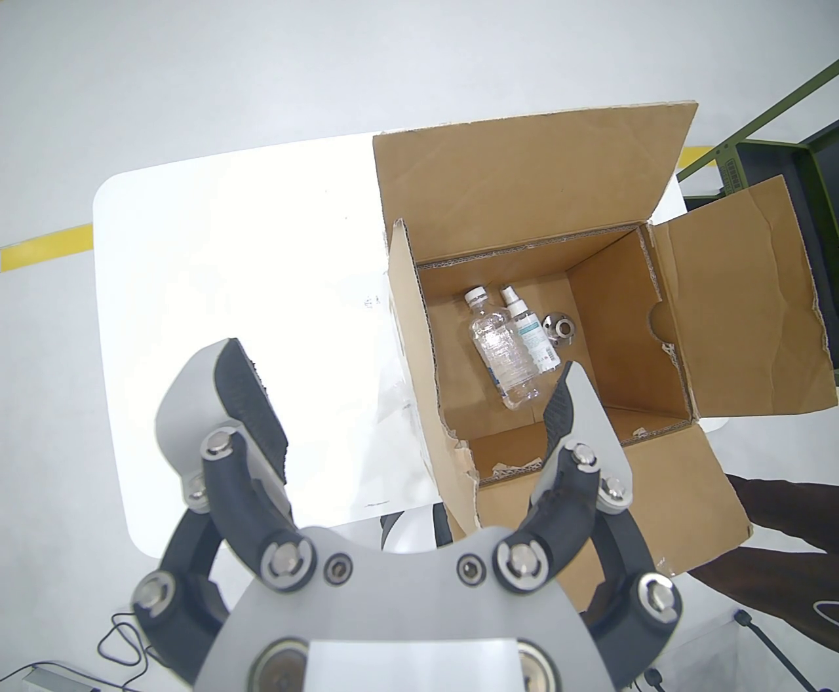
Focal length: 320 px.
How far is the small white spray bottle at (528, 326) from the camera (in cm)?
46.3
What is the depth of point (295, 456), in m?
0.454
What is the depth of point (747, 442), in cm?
116.1
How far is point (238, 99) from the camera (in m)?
1.122
